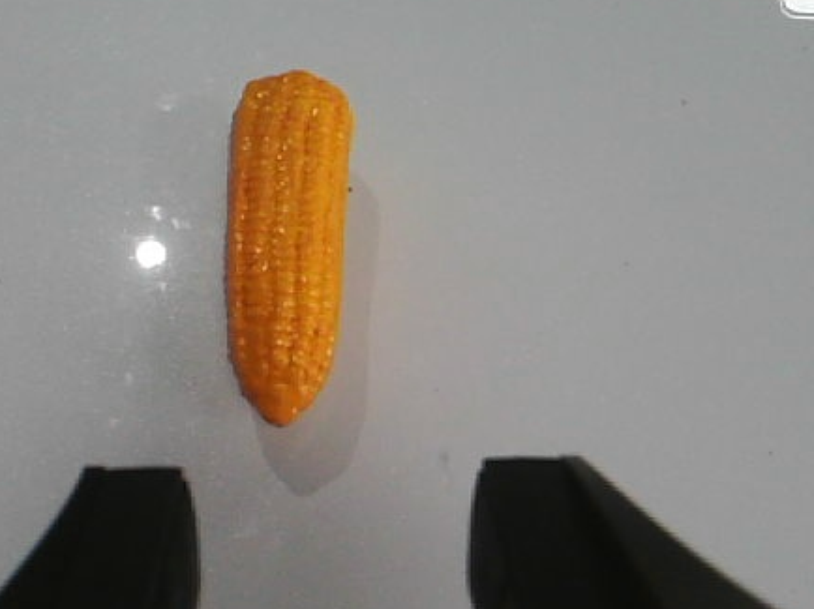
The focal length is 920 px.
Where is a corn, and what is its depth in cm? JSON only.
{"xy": [291, 128], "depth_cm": 33.5}
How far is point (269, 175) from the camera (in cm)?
32.7
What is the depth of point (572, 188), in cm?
37.1
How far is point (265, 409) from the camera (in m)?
0.309
